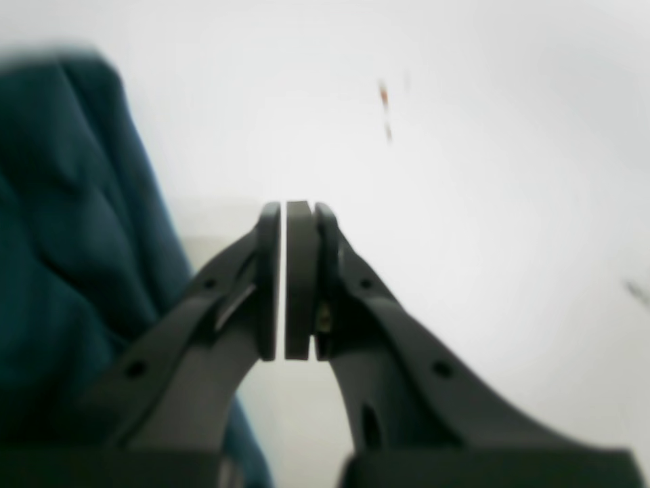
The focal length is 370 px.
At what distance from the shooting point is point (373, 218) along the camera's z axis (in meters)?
0.14

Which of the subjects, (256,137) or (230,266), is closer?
(230,266)

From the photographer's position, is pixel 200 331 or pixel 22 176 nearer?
pixel 200 331

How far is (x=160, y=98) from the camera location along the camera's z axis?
142 mm

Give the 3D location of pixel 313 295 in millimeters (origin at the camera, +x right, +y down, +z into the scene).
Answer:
(-3, 13, 95)

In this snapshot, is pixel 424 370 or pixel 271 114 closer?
pixel 424 370

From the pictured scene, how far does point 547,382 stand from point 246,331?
0.12 metres

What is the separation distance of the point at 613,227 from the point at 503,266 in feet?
0.15

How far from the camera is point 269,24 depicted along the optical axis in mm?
146

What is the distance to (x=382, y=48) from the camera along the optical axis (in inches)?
5.82

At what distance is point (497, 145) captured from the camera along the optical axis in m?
0.15

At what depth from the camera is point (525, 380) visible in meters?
0.14

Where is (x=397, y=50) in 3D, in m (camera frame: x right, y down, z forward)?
(0.028, -0.076, 0.148)

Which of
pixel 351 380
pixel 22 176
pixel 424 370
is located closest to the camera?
pixel 424 370

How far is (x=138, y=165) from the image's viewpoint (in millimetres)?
137

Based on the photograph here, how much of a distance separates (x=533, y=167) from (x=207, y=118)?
12.8cm

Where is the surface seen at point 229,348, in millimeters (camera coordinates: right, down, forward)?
(-22, 24, 84)

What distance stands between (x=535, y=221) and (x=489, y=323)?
4.2cm

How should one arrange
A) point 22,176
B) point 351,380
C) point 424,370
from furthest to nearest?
point 22,176 → point 351,380 → point 424,370

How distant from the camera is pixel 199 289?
0.08m

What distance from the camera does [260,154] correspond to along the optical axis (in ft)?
0.47

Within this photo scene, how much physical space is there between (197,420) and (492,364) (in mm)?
113

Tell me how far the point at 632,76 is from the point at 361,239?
125 mm
